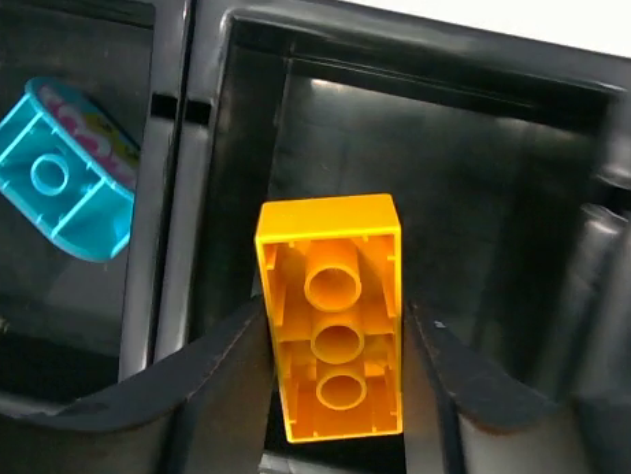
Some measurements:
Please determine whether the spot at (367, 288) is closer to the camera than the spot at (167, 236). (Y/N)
Y
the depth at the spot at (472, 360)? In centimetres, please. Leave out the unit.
9.4
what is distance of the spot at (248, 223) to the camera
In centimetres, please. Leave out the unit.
20.0
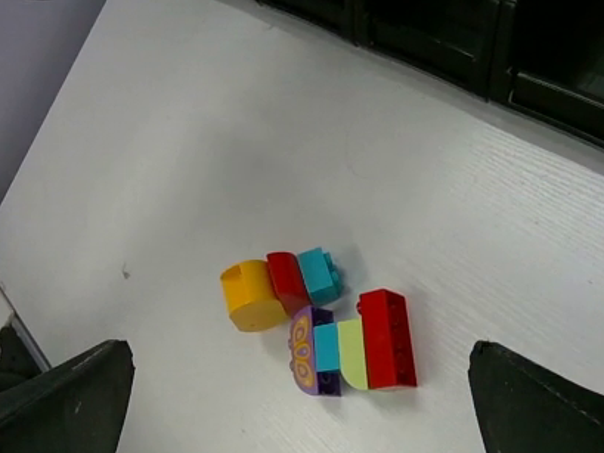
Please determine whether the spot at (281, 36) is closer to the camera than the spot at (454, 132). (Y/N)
N
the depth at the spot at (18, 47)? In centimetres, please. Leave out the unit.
71.9
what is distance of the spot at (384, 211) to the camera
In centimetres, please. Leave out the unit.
43.0
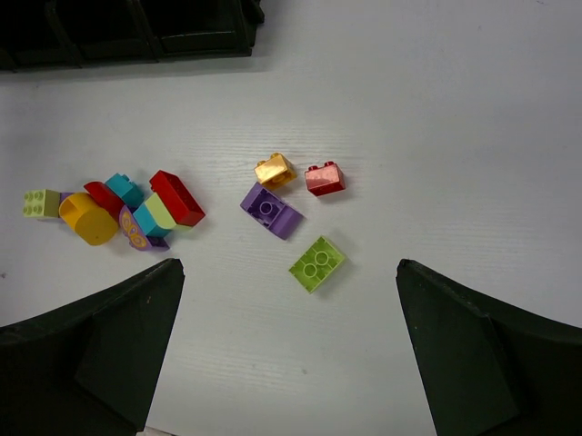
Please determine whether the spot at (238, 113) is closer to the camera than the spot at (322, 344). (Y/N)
N
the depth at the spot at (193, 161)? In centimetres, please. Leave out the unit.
41.8
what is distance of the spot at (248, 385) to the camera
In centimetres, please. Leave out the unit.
36.1
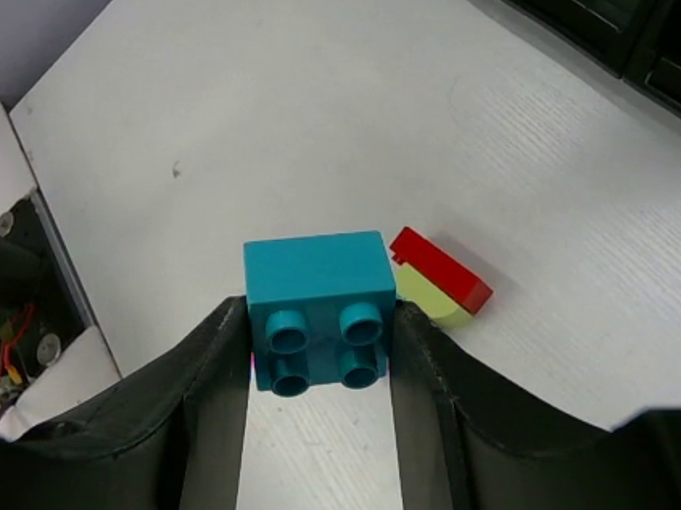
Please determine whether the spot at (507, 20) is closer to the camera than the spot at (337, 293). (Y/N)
N
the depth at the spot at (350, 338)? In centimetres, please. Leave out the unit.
13.8
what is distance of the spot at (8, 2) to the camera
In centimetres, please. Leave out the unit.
69.0
